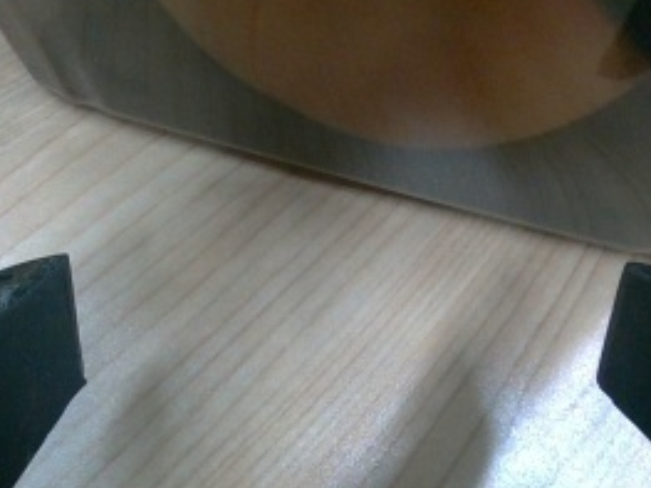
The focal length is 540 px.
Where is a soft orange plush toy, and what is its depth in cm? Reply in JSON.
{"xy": [429, 55], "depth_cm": 7.7}
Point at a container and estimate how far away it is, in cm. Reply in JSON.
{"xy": [575, 100], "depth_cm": 7.7}
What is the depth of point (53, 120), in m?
0.14
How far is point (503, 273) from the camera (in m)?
0.13
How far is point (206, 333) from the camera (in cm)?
11.9
